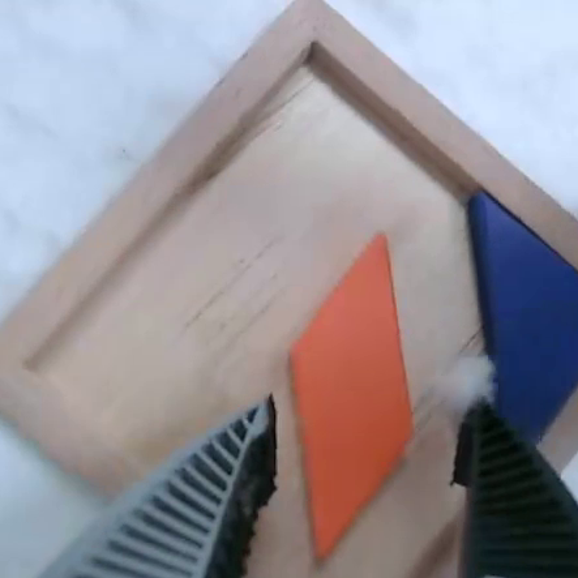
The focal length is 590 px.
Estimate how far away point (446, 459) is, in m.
0.14
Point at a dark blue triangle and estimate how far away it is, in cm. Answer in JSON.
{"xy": [532, 328], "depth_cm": 14.3}
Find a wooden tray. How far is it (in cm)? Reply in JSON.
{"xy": [142, 195], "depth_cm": 14.2}
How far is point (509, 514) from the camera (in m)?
0.09
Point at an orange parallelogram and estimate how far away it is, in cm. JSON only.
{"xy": [350, 406], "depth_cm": 14.1}
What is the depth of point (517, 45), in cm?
15.9
